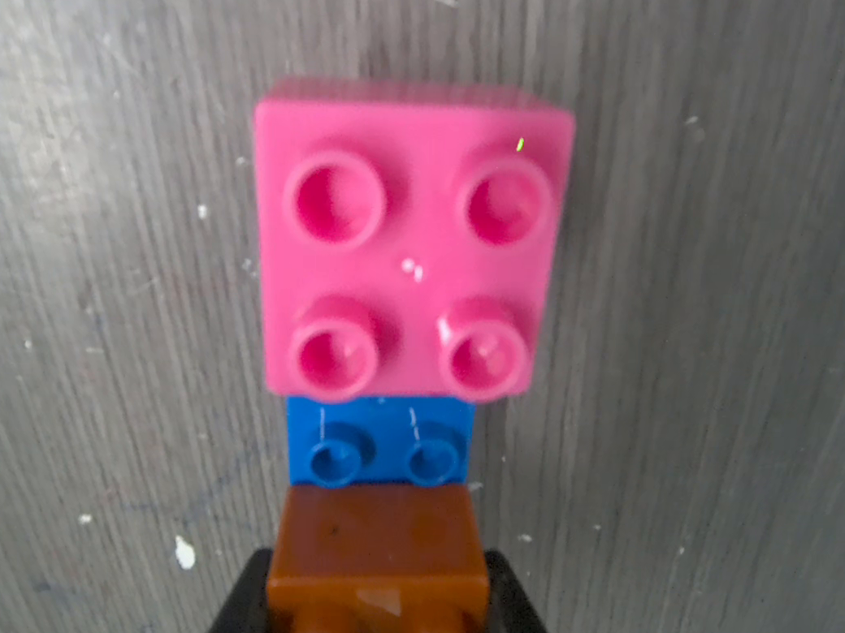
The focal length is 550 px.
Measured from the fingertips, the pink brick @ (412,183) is 7.1 centimeters away.
